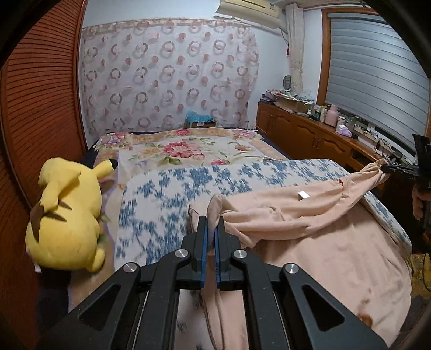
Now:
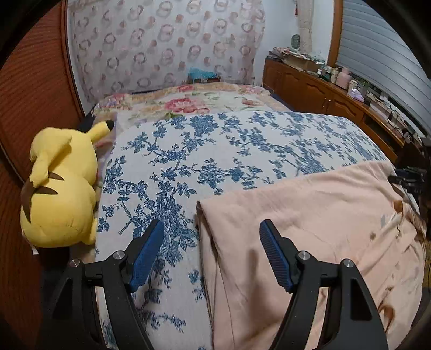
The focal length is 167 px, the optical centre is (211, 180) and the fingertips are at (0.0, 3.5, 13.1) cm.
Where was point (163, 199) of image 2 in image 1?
[169, 237]
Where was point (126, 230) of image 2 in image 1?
[140, 258]
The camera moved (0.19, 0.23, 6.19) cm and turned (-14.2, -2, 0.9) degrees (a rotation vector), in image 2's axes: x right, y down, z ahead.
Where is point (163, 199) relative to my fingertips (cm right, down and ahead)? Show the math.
Match in image 1: (169, 237)
Lens distortion: too large to triangulate
Depth by eye ≈ 17.8 cm
Right of the camera ≈ -5.3 cm
Down from the camera ≈ 2.1 cm
From the fingertips = (right, down, depth) − fingertips = (-5.3, 2.1, 17.8) − (0.0, 3.5, 13.1) = (-5.3, -1.4, 4.7) cm
Between the fingers? no
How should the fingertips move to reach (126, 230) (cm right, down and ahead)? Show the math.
Match in image 1: (140, 258)
Lens distortion: noticeable, but triangulation still works here
Without the rotation = (140, 258) rotated by (14.2, 2, -0.9) degrees = (153, 212)
Parallax in x = 153 − 126 = 27 px
Pixels from centre = 153 − 211 = -58 px
Depth = (focal length × move right − pixels from centre × move ahead) / parallax = (167 × 0.19 − (-58) × 6.19) / 27 = (31.73 − (-359.02)) / 27 = 390.75 / 27 = 14.5 cm
Right of the camera ≈ -8.5 cm
Down from the camera ≈ 4.9 cm
From the fingertips = (right, down, depth) − fingertips = (-8.5, 4.9, 14.5) − (0.0, 3.5, 13.1) = (-8.5, 1.4, 1.4) cm
Between the fingers? no
